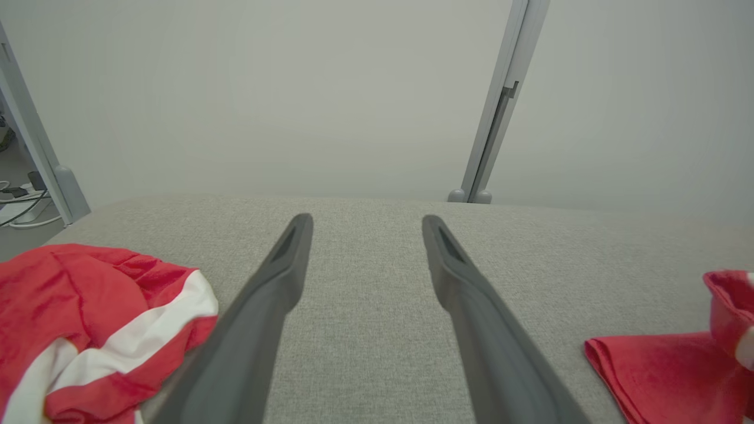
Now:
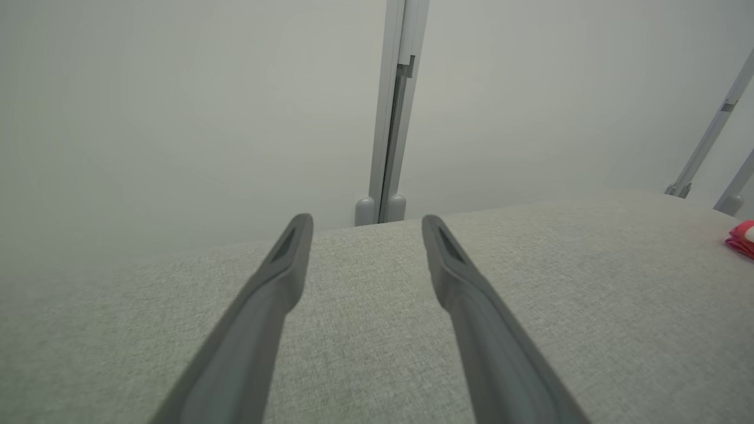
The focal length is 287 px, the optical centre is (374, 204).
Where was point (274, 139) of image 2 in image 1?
[400, 136]
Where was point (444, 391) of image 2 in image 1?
[505, 271]
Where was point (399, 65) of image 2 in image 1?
[504, 88]
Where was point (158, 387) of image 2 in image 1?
[374, 242]
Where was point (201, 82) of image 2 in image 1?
[362, 93]
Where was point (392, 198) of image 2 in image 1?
[480, 192]
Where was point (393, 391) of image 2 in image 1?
[480, 265]
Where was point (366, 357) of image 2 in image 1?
[467, 252]
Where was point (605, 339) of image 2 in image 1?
[608, 277]
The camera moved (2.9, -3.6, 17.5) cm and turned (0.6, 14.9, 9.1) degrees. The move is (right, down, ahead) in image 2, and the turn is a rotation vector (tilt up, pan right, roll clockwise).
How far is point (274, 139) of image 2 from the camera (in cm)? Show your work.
Same point in image 1: (400, 136)
Lens distortion: small
With the camera's turn undone = (400, 136) rotated by (-0.6, -14.9, -9.1) degrees = (314, 141)
Disparity in x = 314 − 274 = 40 px
Pixels from centre = 314 − 374 = -60 px
Depth = (focal length × move right − pixels from centre × move ahead) ÷ disparity = (287 × 2.9 − (-60) × 17.5) ÷ 40 = (832.3 − (-1050)) ÷ 40 = 1882.3 ÷ 40 = 47.1 cm
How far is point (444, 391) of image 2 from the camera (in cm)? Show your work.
Same point in image 1: (505, 271)
Lens distortion: small
With the camera's turn undone = (505, 271) rotated by (-0.6, -14.9, -9.1) degrees = (431, 254)
Disparity in y = 254 − 391 = -137 px
Pixels from centre = 254 − 204 = 50 px
Depth = (focal length × move down − pixels from centre × move ahead) ÷ disparity = (287 × (-3.6) − 50 × 17.5) ÷ (-137) = (-1033.2 − 875) ÷ (-137) = -1908.2 ÷ (-137) = 13.9 cm
